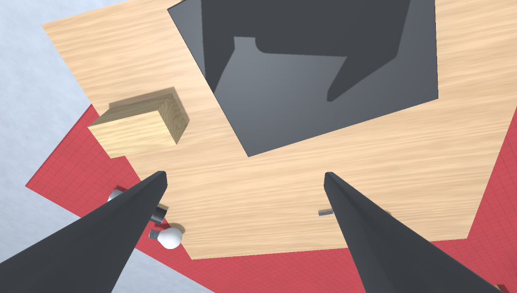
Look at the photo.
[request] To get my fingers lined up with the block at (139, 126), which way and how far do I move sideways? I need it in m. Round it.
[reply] Probably 0.09 m to the left.
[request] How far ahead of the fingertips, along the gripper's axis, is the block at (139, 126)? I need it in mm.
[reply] 82 mm ahead.
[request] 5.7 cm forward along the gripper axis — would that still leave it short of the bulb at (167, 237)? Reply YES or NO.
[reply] YES
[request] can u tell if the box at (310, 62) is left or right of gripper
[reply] Right for the box at (310, 62).
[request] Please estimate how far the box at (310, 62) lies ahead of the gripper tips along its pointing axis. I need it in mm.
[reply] 64 mm or so.
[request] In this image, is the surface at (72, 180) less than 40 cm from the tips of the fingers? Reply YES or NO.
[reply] YES
